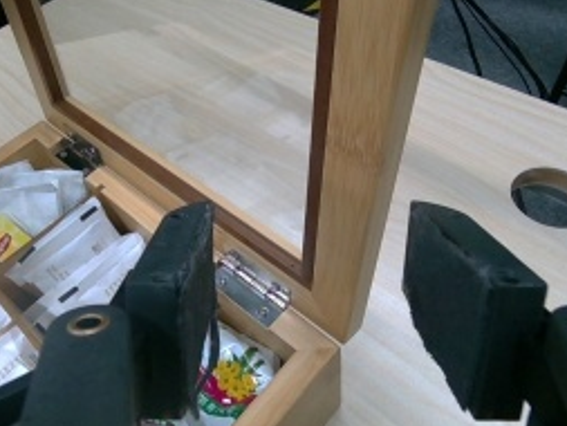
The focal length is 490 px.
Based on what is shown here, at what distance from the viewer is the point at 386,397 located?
24.9cm

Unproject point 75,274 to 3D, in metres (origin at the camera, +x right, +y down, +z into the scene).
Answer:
(-0.105, 0.031, 0.242)

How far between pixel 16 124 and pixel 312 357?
35.6 cm

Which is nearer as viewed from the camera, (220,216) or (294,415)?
(294,415)

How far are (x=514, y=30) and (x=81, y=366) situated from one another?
166.7 cm

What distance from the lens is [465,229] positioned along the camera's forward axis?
8.4 cm

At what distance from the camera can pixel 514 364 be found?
0.07 meters

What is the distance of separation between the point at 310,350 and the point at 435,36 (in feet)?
4.88

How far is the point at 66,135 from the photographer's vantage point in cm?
28.2

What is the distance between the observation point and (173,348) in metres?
0.07

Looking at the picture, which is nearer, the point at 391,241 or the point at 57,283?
the point at 57,283

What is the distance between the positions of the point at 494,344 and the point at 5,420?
0.07m

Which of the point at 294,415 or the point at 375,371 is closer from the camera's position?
the point at 294,415

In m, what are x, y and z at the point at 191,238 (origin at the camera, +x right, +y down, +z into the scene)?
(-0.016, 0.005, 0.086)

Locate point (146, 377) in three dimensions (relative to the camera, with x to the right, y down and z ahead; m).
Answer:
(-0.021, 0.025, 0.074)

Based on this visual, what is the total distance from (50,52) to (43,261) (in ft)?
0.36

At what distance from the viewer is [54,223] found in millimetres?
241

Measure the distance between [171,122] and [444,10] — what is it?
5.142 feet

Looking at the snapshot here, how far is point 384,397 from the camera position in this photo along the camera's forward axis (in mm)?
249

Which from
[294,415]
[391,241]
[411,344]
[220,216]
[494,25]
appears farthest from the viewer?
[494,25]

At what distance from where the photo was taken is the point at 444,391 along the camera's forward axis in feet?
0.81

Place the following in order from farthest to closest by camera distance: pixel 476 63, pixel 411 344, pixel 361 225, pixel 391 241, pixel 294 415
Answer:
pixel 476 63 → pixel 391 241 → pixel 411 344 → pixel 294 415 → pixel 361 225

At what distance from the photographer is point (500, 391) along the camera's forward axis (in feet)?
0.24
